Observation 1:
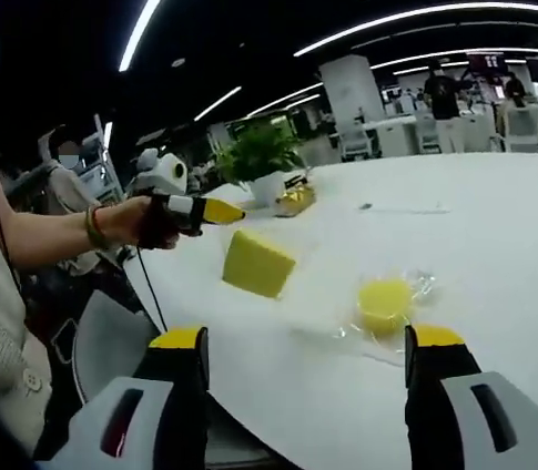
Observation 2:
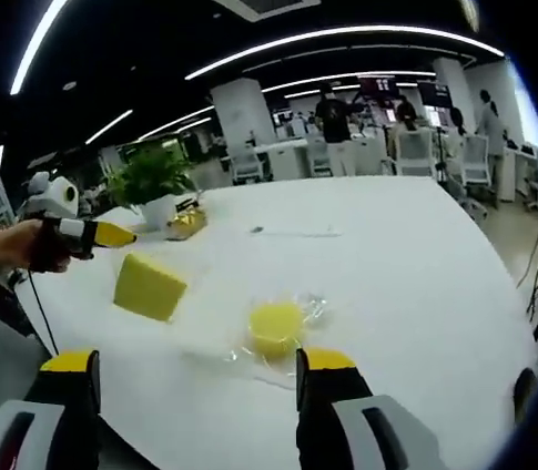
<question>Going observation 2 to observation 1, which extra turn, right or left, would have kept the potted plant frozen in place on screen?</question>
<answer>right</answer>
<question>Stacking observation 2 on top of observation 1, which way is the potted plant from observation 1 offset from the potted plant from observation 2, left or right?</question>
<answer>right</answer>
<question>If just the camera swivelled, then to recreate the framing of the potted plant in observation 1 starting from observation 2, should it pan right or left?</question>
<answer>left</answer>
